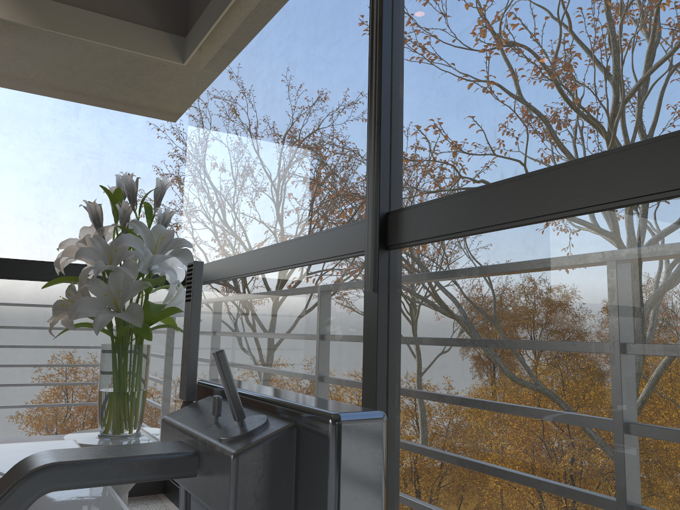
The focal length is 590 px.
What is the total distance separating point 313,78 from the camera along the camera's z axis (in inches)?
146

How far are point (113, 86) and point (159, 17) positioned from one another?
6088 mm

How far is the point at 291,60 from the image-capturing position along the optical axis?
3950mm

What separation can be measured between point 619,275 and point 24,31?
779cm

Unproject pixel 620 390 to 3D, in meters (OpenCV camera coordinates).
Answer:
(1.71, 0.86, 3.59)

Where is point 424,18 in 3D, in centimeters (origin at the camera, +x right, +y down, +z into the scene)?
(45, -122, 311)

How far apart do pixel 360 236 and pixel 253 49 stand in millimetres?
3237

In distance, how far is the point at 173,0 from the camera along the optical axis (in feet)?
10.3

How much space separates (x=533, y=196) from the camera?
3.42ft

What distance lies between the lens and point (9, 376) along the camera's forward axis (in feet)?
14.7

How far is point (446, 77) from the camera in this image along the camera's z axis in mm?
2996

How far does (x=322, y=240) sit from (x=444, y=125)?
161 cm

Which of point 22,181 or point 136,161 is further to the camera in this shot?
point 136,161

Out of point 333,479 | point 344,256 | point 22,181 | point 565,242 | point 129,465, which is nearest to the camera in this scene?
point 333,479

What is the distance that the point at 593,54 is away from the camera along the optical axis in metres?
11.2

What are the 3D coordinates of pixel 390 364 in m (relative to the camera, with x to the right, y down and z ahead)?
(0.37, 0.86, 4.39)

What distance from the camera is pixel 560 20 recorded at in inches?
427

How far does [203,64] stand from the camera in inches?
292

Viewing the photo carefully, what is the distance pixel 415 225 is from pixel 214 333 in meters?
5.24

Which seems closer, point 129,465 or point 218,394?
point 129,465

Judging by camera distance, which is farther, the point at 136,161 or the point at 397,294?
the point at 136,161

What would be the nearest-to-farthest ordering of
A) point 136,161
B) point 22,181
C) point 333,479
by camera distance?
point 333,479 → point 22,181 → point 136,161

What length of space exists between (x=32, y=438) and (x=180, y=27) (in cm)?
646
